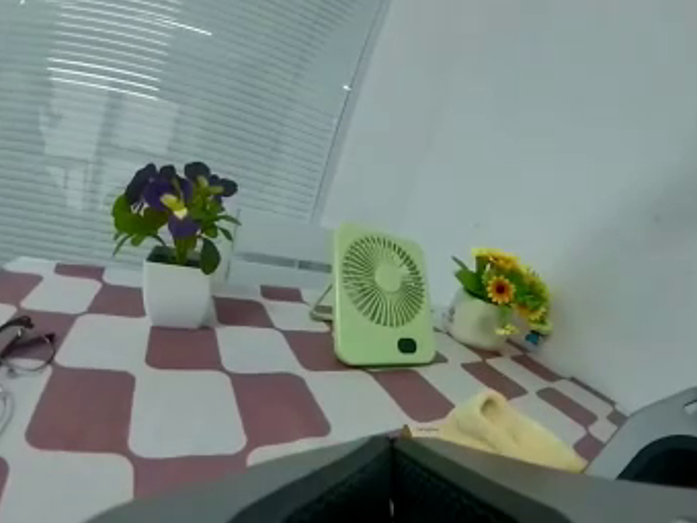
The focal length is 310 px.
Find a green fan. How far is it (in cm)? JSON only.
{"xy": [384, 298], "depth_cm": 34.9}
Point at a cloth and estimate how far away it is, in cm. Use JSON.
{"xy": [505, 431], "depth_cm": 14.6}
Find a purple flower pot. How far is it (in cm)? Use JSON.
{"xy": [175, 251], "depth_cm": 25.2}
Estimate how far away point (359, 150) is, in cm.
81.4
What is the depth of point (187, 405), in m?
0.186
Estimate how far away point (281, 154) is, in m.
0.735
